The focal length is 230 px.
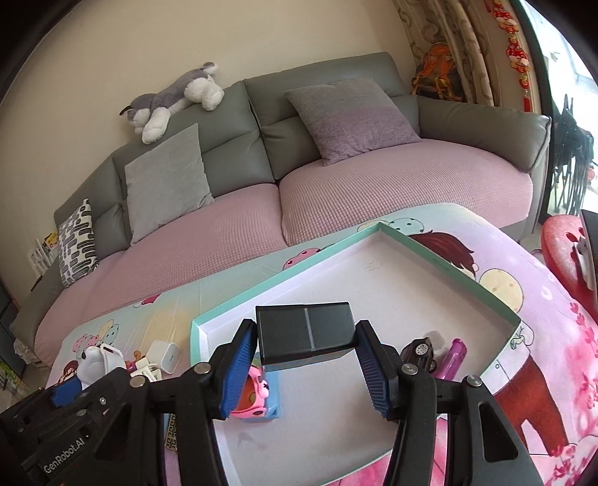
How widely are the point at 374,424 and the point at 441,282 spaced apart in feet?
0.56

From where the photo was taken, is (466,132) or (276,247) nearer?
(276,247)

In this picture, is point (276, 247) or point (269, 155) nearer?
point (276, 247)

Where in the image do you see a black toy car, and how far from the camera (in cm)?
(421,350), 15.3 cm

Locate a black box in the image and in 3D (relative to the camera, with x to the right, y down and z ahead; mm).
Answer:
[307, 338], at (2, 35, 104)

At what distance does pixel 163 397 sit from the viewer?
6.1 cm

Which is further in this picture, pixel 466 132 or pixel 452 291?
pixel 466 132

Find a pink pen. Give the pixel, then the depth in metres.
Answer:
(452, 357), 0.149 metres

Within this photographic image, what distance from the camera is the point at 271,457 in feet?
0.47

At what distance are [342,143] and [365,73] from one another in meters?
0.52

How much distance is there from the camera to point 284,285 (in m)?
0.29

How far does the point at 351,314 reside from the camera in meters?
0.11

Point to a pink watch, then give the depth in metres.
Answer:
(256,389), 0.165 metres

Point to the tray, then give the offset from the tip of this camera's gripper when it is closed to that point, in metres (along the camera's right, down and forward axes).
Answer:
(336,249), offset (0.043, -0.056, 0.171)

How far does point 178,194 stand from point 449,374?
35.10 inches

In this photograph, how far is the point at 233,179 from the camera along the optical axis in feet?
2.76

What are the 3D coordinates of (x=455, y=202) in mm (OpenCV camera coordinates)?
(341, -139, 422)

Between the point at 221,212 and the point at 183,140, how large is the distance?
42.9 cm

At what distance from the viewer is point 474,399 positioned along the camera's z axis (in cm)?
5.1

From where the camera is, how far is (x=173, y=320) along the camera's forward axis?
12.60 inches

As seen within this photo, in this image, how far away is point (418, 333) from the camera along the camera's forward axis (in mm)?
195

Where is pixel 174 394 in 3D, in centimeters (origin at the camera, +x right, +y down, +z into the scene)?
(-4.6, 4.7, 6.3)
